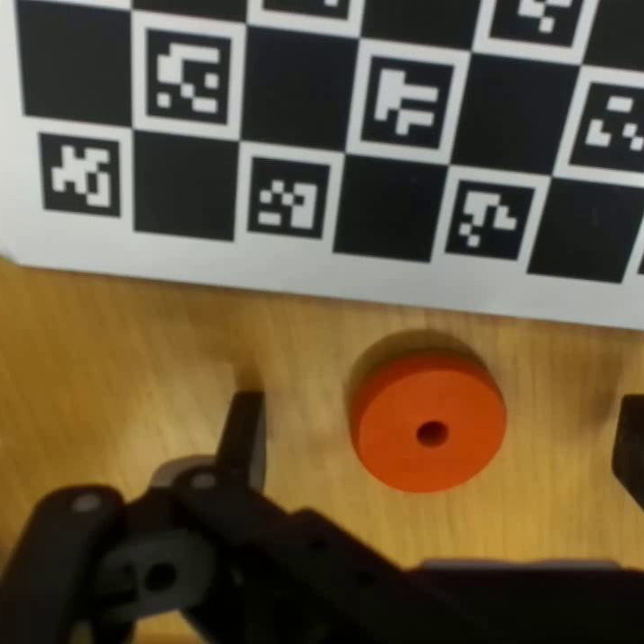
- With pixel x increasing to the right, is the image centre's x minus the checkered board seen at (509, 157)'s x-coordinate negative or positive?
- Negative
- Suppose the lens faces north horizontally: is the checkered board seen at (509, 157) more to the east or west of the image centre?
- East
- If each half of the frame held a separate inventory, which half's inventory, right or left, would be missing the orange disc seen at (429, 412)?
- Left
